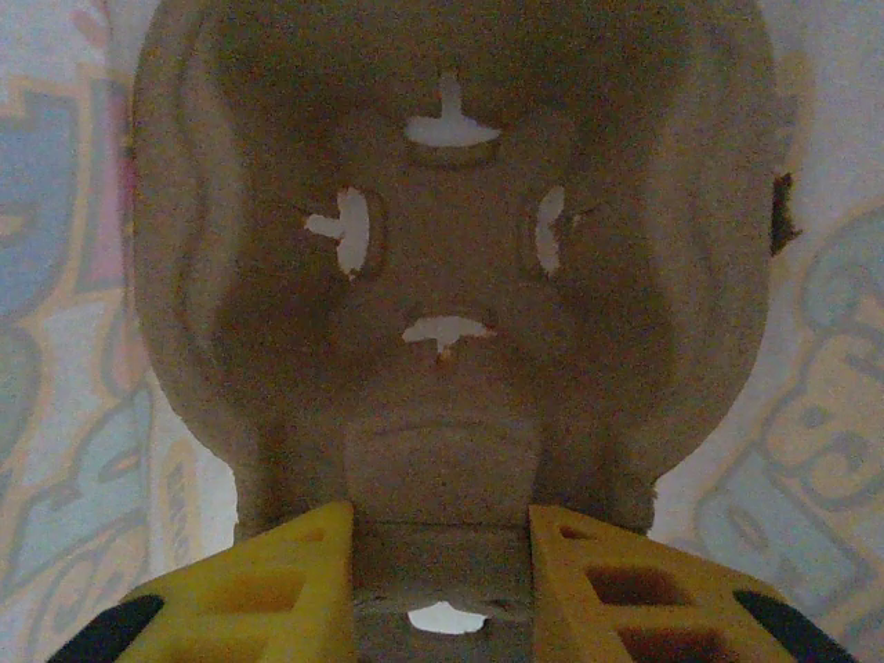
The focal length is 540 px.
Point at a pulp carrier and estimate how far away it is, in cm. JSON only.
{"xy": [444, 275], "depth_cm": 13.0}
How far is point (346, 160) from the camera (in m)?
0.13
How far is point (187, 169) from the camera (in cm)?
9.6
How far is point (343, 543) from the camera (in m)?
0.08
